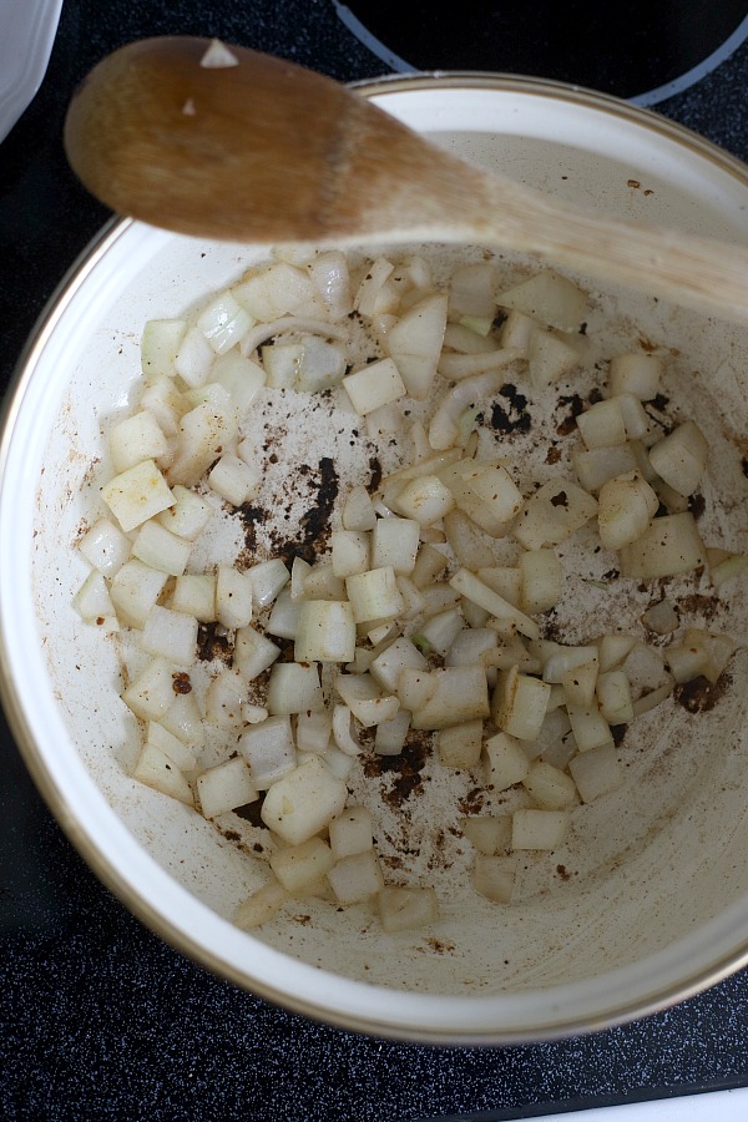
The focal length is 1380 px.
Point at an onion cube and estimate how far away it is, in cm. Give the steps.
Location: (419, 343)
Endpoints: (410, 395), (430, 293)
Span in the image = √((430 - 410)² + (395 - 293)²) = 104 px
True span ≈ 2.5 cm
Depth = focal length · true span / span in the image = 1380 · 2.5 / 104 = 33.2 cm
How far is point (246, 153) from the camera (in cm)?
25.3
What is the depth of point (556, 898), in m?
0.322
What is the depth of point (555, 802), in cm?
32.8
